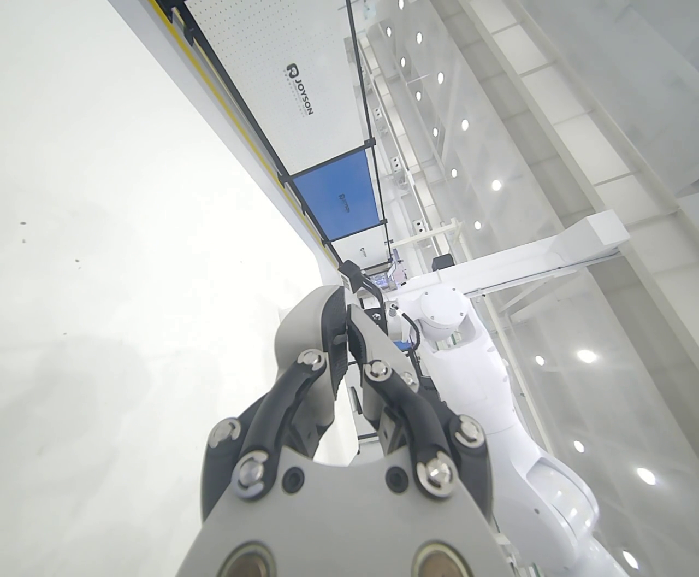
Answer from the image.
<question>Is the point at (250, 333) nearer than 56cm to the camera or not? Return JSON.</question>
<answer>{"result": true}</answer>
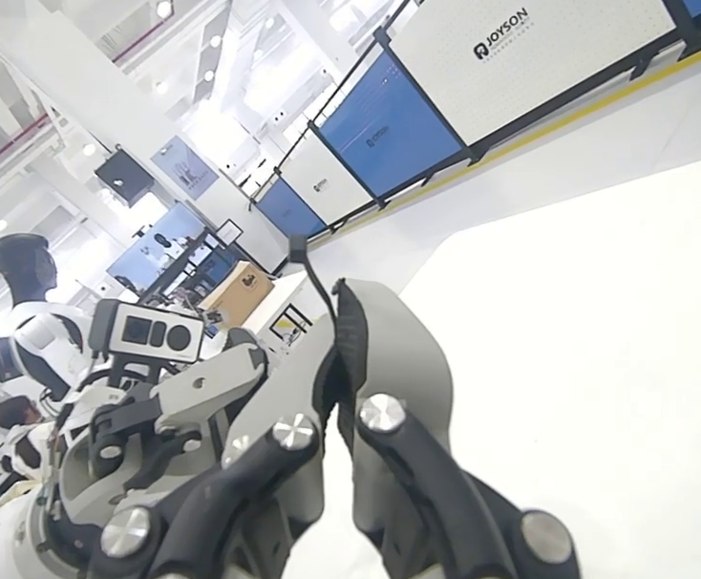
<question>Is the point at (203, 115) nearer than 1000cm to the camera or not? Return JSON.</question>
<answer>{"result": true}</answer>
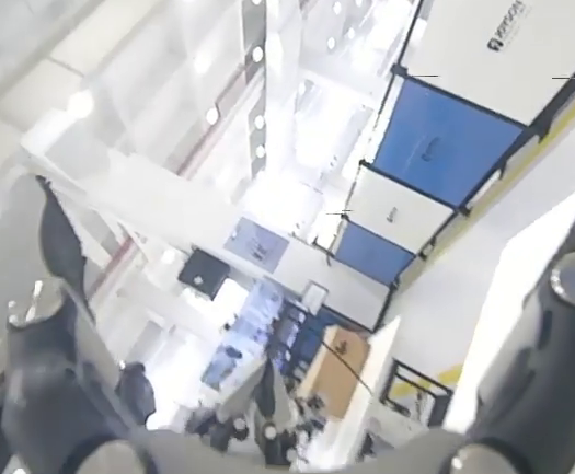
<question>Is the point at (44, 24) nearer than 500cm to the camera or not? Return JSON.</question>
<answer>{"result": true}</answer>
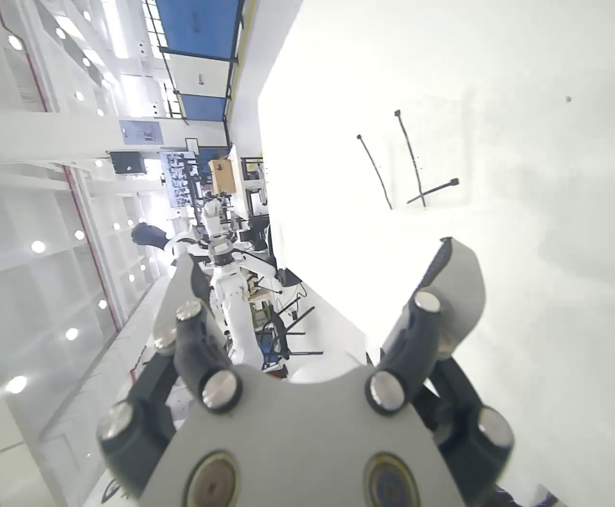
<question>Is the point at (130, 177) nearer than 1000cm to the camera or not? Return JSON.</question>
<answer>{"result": true}</answer>
